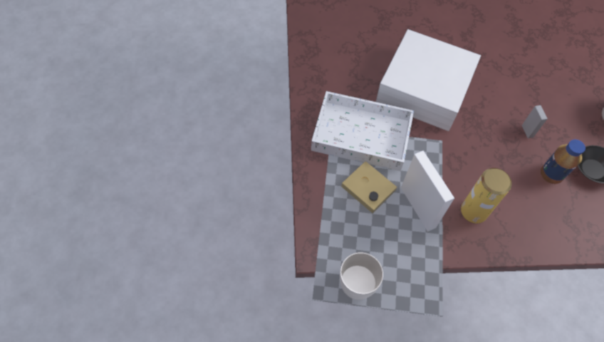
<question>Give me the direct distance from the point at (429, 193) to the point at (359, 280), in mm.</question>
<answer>201</answer>
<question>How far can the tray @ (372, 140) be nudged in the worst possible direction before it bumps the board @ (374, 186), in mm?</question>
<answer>5</answer>
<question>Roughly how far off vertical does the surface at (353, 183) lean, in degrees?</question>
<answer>90</answer>
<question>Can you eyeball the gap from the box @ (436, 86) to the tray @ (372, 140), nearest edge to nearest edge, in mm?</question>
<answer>11</answer>
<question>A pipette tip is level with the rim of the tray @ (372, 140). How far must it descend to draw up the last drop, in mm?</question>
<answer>33</answer>
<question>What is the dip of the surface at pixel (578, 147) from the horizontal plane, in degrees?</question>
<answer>0</answer>
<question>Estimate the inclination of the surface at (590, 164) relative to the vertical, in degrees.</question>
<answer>90</answer>
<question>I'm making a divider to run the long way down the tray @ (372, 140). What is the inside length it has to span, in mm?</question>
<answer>178</answer>
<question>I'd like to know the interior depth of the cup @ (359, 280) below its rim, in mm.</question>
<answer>54</answer>
